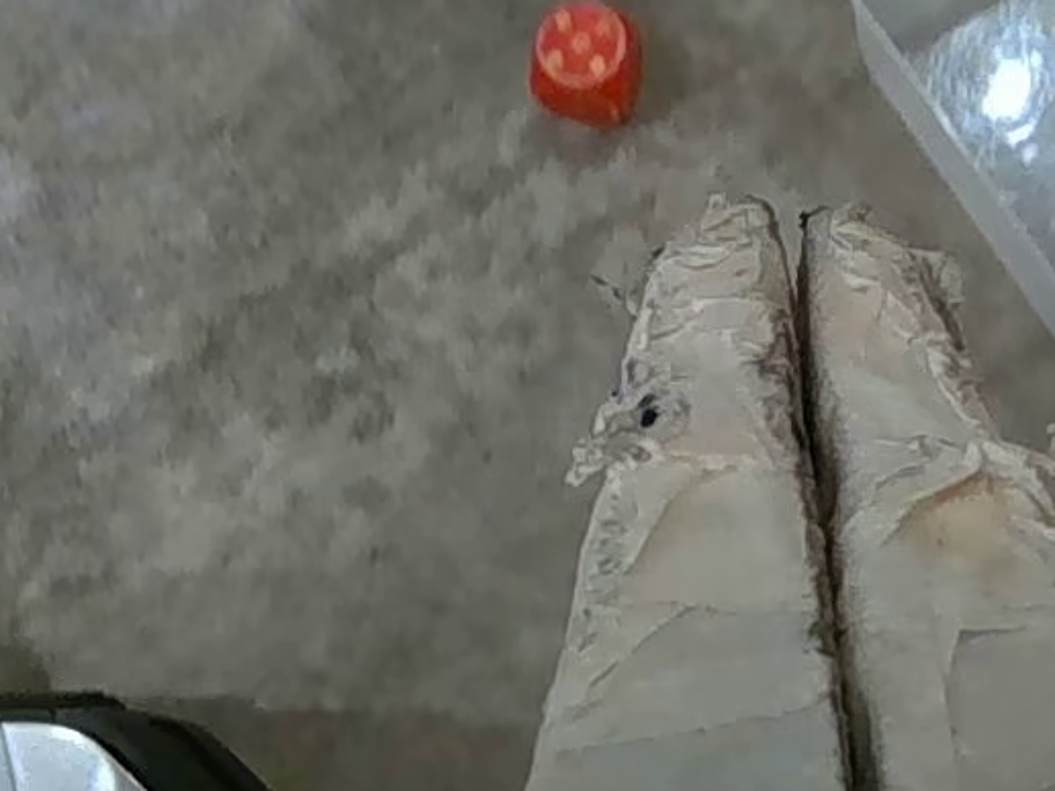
Input: Is the breadth of the red die smaller than 4 cm?
Output: nope
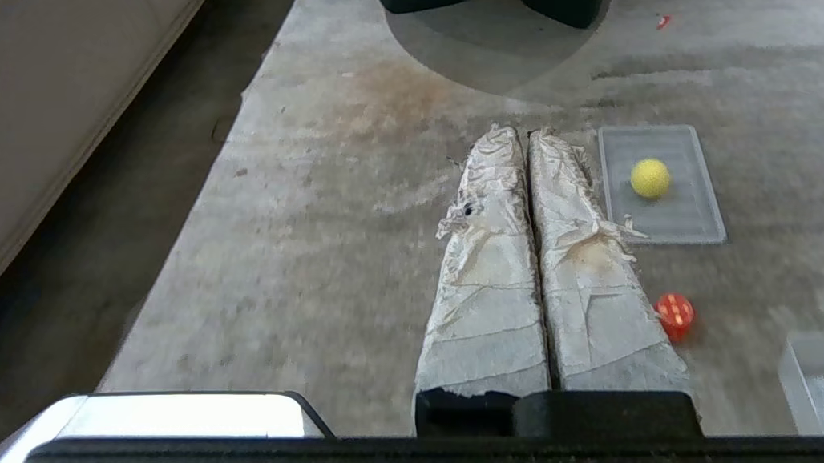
Input: Is the breadth of the tennis ball smaller than 3 cm?
Output: nope
